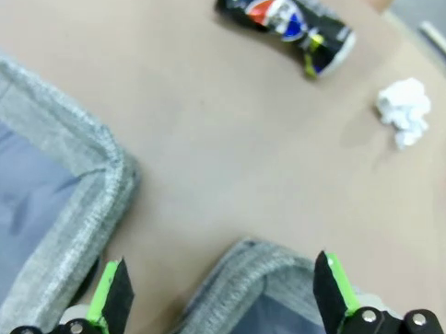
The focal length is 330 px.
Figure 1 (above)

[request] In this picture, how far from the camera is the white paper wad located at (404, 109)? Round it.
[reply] roughly 27 cm
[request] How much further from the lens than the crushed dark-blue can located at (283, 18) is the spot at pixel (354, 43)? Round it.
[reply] roughly 6 cm
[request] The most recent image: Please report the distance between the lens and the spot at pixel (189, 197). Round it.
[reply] roughly 25 cm
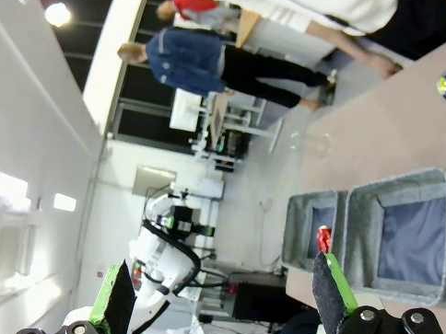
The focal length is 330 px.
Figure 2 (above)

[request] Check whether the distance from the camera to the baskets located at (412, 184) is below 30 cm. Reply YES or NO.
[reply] NO
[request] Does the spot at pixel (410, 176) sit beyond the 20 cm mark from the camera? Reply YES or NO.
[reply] YES
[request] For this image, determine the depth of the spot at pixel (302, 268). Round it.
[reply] roughly 98 cm
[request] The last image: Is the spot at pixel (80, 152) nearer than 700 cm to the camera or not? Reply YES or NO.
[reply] YES
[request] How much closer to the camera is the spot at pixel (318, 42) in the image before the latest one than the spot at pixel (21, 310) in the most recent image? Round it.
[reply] 249 cm
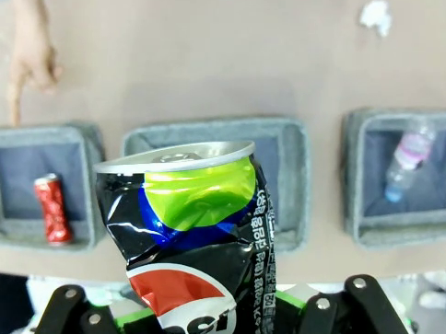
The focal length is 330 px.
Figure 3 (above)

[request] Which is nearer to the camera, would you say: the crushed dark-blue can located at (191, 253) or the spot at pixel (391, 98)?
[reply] the crushed dark-blue can located at (191, 253)
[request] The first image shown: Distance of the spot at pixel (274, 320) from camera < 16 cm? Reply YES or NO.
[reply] NO
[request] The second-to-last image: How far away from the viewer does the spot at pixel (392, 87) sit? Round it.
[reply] roughly 74 cm
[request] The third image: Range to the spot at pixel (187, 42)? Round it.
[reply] roughly 55 cm
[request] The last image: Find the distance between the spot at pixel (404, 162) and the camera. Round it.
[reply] roughly 49 cm
